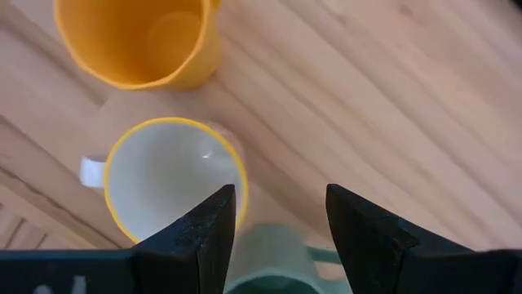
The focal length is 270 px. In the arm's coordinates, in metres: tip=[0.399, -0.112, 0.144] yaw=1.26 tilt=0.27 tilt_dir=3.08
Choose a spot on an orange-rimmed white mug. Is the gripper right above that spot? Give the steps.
Orange-rimmed white mug: pixel (173, 182)
Where the gripper would land: (280, 153)
Gap right in the picture ~ -0.071 m
Gap up in the picture ~ -0.010 m
Picture right, in the arm's axes = (cos(yaw), sin(yaw)) = (cos(1.26), sin(1.26)) = (0.306, 0.952)
Picture up, in the arm's axes = (-sin(yaw), cos(yaw)) = (-0.952, 0.306)
Move = gap right * picture right + gap up * picture up = -0.071 * (0.306, 0.952) + (-0.010) * (-0.952, 0.306) = (-0.012, -0.071) m
New position = tip + move = (0.399, -0.112) + (-0.012, -0.071) = (0.387, -0.183) m
Distance to move = sqrt((-0.012)**2 + (-0.071)**2) = 0.072 m
Lined up (within 0.02 m)? 0.072 >= 0.02, so no
